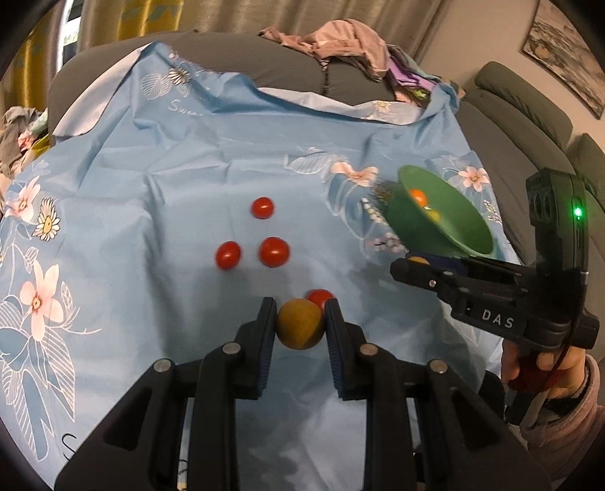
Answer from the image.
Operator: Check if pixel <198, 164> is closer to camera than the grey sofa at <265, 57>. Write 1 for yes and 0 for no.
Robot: 1
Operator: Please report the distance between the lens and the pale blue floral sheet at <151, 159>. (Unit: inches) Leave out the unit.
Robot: 11.1
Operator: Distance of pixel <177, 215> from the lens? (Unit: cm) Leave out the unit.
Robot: 24.6
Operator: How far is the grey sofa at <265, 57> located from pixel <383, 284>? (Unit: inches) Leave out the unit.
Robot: 23.1
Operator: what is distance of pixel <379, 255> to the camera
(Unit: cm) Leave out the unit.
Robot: 28.9
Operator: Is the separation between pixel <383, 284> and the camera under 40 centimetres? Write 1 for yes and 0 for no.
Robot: 1
